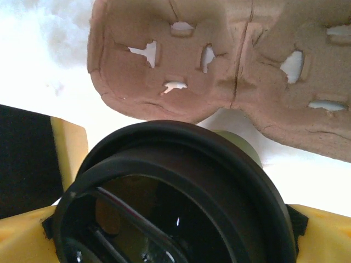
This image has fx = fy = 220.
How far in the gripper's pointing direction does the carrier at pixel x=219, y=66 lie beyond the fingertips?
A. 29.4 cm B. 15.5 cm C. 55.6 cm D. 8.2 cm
D.

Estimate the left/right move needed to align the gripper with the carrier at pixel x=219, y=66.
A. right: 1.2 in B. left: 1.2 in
A.

